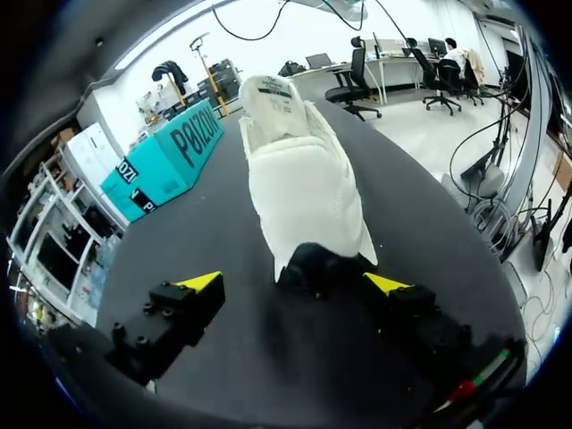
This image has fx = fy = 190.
The surface at (164, 82) is how far from the camera?
a: 696 mm b: 1177 mm c: 1991 mm
c
Between the surface at (349, 342) and the surface at (226, 331), what's closest to the camera?
a: the surface at (226, 331) b: the surface at (349, 342)
b
Does the surface at (238, 189) appear closer to the camera than the surface at (203, 105) in this picture?
a: No b: Yes
b
Tell me the distance from the viewpoint to the surface at (196, 71).
a: 1248 mm b: 2040 mm
b
the depth at the surface at (165, 110)?
a: 4903 mm b: 2248 mm
b
